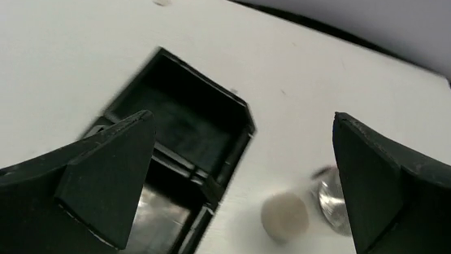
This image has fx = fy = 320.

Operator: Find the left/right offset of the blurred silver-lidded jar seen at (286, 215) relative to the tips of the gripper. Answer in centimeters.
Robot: right 5.1 centimeters
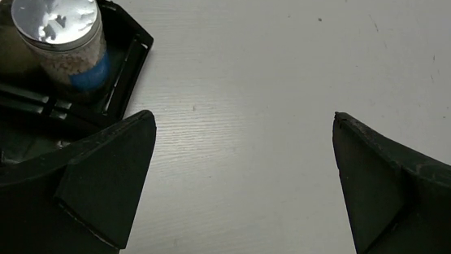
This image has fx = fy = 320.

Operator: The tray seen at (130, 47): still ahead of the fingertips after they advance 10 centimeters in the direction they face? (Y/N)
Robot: Y
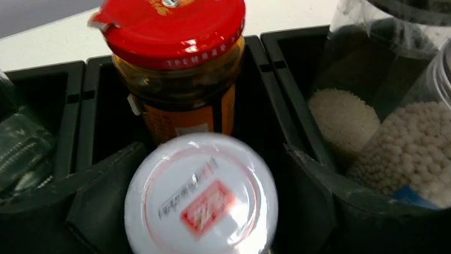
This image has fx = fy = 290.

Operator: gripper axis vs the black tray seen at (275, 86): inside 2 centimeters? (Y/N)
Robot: N
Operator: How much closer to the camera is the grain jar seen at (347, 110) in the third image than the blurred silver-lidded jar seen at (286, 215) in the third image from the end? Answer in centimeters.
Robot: 28.1 centimeters
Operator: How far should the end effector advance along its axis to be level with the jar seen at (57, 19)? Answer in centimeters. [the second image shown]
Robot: approx. 10.2 centimeters
